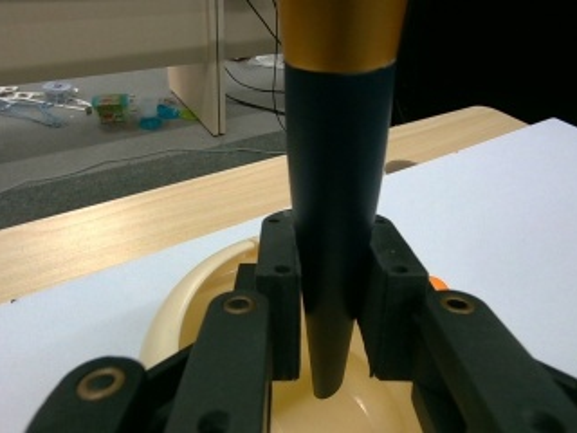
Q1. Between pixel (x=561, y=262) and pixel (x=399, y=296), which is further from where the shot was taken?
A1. pixel (x=561, y=262)

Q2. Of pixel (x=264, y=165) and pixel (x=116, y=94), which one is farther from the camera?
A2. pixel (x=116, y=94)

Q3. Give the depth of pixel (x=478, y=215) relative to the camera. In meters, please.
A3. 0.328 m

